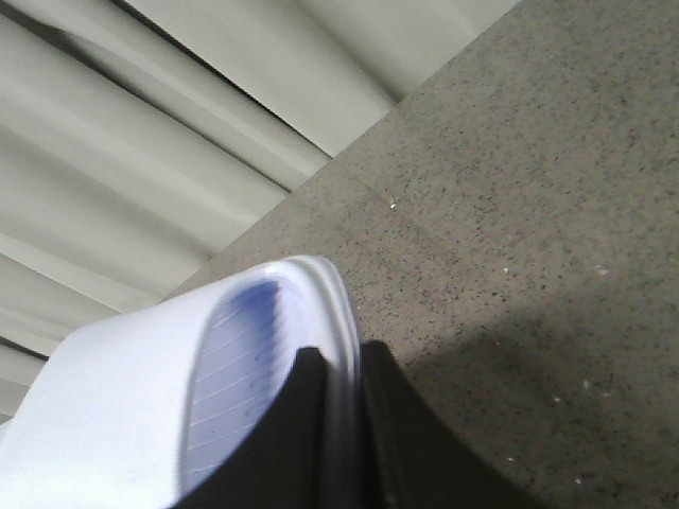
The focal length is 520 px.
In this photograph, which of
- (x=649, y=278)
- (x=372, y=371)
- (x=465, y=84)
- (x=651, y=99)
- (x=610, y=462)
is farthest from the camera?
(x=465, y=84)

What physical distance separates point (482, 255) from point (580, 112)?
11.2 cm

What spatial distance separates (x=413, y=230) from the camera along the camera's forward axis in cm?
40.8

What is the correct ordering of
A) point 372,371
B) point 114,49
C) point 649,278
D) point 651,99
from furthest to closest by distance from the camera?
point 114,49 > point 651,99 > point 649,278 > point 372,371

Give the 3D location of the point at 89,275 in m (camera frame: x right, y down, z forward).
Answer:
(-0.350, 0.044, 0.722)

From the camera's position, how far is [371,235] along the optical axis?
448mm

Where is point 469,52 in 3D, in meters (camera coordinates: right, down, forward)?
(0.116, -0.177, 0.483)

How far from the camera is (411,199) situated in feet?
1.418

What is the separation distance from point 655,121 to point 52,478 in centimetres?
32.1

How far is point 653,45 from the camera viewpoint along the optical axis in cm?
32.3

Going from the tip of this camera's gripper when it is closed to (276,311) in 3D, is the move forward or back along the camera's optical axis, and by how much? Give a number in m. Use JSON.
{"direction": "forward", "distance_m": 0.018}

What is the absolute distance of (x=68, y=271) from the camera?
2.367ft

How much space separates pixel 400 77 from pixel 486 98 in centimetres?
13.5

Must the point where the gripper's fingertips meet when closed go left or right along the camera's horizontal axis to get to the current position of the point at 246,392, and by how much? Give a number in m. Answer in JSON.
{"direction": "left", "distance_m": 0.025}

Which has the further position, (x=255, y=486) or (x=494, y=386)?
(x=494, y=386)

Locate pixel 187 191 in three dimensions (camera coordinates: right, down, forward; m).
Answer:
(-0.191, -0.064, 0.637)

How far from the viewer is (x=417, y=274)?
1.236 feet

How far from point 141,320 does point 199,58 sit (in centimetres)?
42.5

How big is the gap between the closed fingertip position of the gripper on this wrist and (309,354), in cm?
1.5

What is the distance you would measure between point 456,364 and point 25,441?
9.05 inches

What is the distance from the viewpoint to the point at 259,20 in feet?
1.562

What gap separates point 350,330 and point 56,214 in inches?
25.73

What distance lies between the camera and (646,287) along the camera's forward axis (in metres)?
0.249

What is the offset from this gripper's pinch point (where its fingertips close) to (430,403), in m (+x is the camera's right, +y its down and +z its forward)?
(0.051, 0.063, 0.192)

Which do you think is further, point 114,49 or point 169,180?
point 169,180

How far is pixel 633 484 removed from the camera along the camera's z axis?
0.212 meters

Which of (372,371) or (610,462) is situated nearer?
(372,371)
